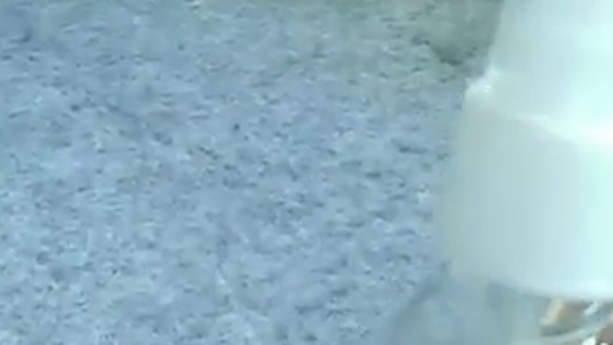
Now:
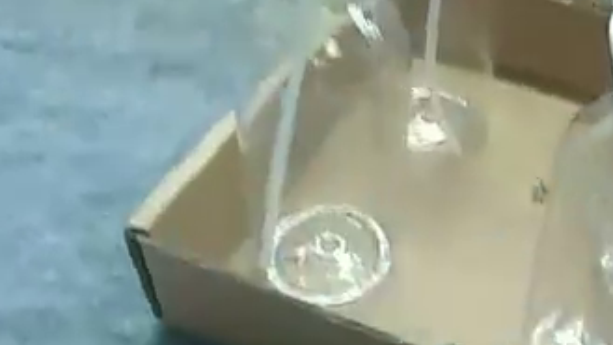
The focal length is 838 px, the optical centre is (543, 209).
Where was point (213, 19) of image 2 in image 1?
hidden
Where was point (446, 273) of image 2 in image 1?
out of view
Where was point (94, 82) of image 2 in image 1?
hidden
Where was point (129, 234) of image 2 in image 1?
out of view
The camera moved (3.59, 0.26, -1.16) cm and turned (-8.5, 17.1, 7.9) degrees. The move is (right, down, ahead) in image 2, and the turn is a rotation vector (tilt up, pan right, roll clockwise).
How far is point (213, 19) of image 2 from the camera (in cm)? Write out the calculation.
In image 1: hidden, so can't triangulate
Depth ≈ 32.6 cm
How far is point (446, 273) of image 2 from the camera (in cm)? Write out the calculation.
In image 1: out of view, so can't triangulate
Depth ≈ 25.6 cm
